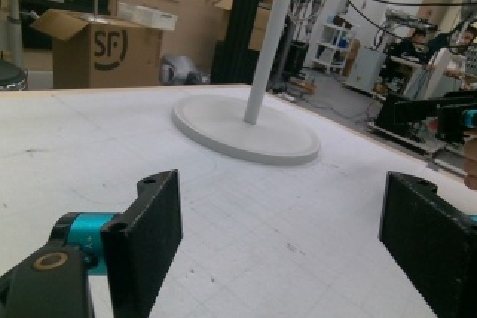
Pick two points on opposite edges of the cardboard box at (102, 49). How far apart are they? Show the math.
True size ≈ 55.4 cm
Opposite edges: (52, 49), (159, 49)
Size in pixels = 159 − 52 = 107 px
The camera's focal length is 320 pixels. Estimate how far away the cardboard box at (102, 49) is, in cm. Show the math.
Distance from the camera = focal length × true size ÷ size in pixels = 320 × 55.4 ÷ 107 = 165.7 cm
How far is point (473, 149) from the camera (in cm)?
34.1
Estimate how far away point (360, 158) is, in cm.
47.8
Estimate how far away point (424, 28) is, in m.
3.790
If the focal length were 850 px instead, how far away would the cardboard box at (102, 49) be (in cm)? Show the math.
Distance from the camera = focal length × true size ÷ size in pixels = 850 × 55.4 ÷ 107 = 440.1 cm
